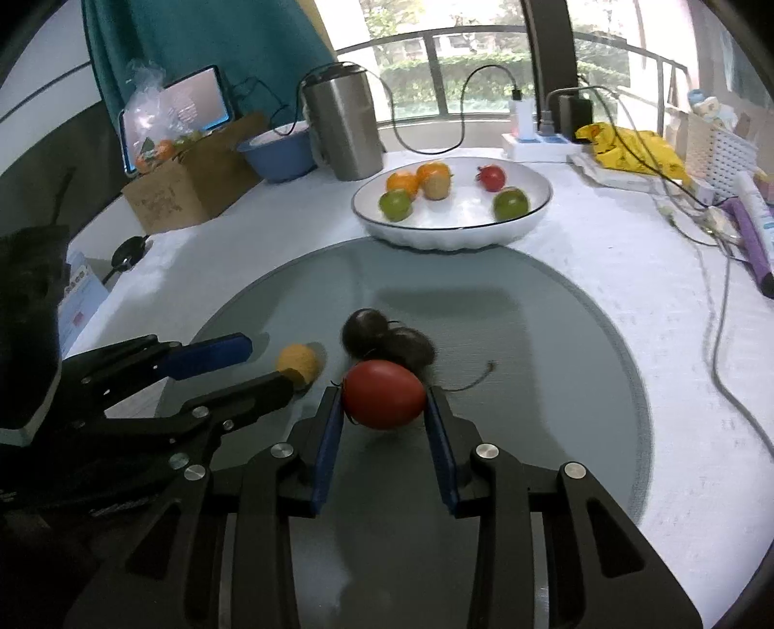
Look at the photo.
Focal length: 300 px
Q: From the camera's viewpoint, does the red tomato at <382, 396> sit closer or farther than the white plate at <458, 217>?
Options: closer | farther
A: closer
Q: Picture-wise, does getting the red tomato at <382, 396> to the yellow bag at <608, 151> require moving it down or up?
Options: up | down
A: up
Q: Horizontal position check: is the red tomato at <382, 396> right or left of the yellow bag at <608, 151> in the image?
Options: right | left
A: left
Q: If the yellow bag at <608, 151> stays put, which way does the white plate at <458, 217> go to reach it, right or left?
Options: left | right
A: right
